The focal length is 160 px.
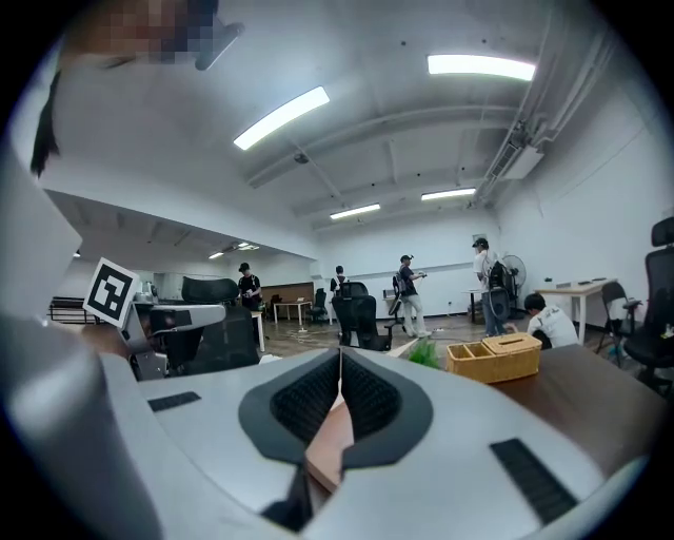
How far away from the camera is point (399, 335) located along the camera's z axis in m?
3.064

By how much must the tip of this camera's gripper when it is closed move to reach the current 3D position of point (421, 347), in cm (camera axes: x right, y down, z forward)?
(28.0, 20.5, 36.5)

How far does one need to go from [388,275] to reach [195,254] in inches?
290.57

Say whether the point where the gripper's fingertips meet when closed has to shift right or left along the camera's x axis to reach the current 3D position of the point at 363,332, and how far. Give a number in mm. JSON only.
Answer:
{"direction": "right", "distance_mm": 246}

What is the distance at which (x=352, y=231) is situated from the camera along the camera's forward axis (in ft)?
16.455

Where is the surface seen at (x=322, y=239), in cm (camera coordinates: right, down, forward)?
(-61.5, -106.0, 541.4)

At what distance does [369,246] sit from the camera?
4786 mm

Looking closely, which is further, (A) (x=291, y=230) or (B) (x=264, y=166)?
(A) (x=291, y=230)

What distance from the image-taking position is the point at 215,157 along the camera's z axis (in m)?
2.125

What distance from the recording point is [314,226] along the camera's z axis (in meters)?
5.154

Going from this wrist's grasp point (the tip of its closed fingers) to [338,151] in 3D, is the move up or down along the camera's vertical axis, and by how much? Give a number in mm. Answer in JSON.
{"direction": "up", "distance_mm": 2063}

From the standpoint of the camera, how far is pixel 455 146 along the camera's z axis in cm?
215.4

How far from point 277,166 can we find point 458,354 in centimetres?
372.6

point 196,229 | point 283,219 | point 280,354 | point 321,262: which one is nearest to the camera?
point 196,229

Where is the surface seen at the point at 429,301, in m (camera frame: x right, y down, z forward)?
(2.447, 0.843, 4.036)

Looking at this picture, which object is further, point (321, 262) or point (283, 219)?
point (321, 262)

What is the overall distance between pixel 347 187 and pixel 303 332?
151.14 inches

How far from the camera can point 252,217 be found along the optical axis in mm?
3011

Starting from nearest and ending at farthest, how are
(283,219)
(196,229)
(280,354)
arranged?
1. (196,229)
2. (280,354)
3. (283,219)

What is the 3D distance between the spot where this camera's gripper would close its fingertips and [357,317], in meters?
1.541

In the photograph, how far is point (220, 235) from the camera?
98.13 inches

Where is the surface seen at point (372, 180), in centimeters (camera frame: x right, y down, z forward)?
(73.3, -207.8, 336.7)

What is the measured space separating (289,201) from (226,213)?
6.088 feet

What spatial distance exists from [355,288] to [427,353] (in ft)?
3.659

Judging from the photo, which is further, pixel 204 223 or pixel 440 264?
pixel 440 264

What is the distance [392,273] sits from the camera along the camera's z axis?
449.5 centimetres

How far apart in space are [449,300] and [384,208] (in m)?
3.120
